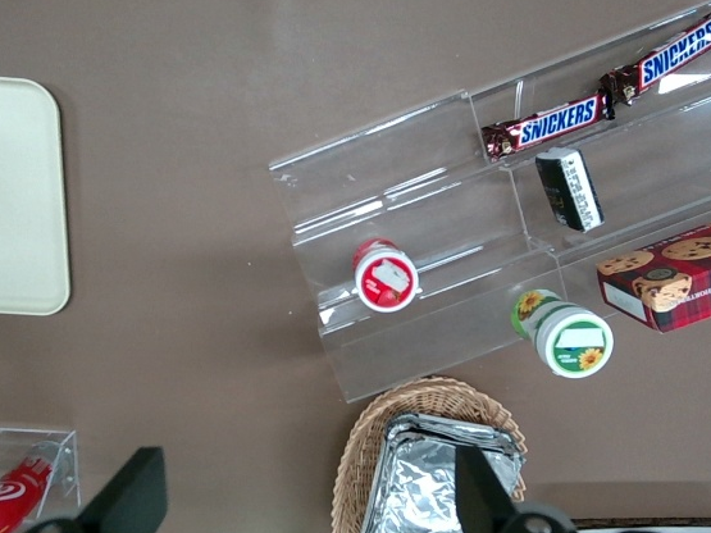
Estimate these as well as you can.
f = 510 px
Input: Is the surface at x=675, y=242 nearer the camera than the surface at x=142, y=378 is? True or false?
Output: true
Input: What depth does the camera see the surface at x=554, y=85 at (centimetres)?
Output: 54.7 cm
Input: Please estimate how far the surface at x=238, y=219 lies from the surface at x=554, y=85. (Unit: centimetres)
Output: 36.8 cm
